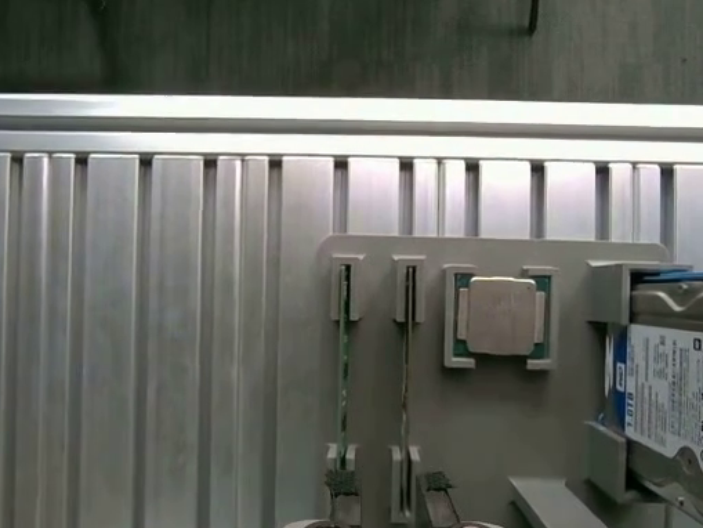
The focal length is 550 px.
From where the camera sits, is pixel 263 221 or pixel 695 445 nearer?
pixel 695 445

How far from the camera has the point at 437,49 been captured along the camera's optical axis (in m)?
1.199

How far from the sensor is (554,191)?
32.9 centimetres

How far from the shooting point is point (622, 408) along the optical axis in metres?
0.286

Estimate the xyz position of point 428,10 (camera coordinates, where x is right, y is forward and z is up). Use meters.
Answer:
(0.171, 1.207, 0.557)

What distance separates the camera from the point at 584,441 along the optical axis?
12.35 inches

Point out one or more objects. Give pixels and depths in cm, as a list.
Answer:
- grey holder (502, 422): 31.5 cm
- CPU (500, 315): 30.4 cm
- table (130, 361): 32.9 cm
- glossy label (667, 402): 24.5 cm
- ram sticks (343, 380): 30.2 cm

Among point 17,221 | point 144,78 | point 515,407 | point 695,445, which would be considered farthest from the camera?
point 144,78

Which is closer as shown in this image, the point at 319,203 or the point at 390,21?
the point at 319,203

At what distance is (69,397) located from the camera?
32.8cm

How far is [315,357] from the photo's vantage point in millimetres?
324

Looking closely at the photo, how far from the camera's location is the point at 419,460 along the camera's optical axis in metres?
0.296

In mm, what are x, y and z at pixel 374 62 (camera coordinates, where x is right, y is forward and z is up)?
(51, 1194, 436)

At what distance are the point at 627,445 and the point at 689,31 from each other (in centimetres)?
127.3

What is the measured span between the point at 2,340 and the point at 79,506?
0.111 metres

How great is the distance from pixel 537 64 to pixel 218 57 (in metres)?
0.697

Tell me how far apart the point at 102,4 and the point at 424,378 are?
122.9 cm

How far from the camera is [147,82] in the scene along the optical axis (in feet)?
3.883
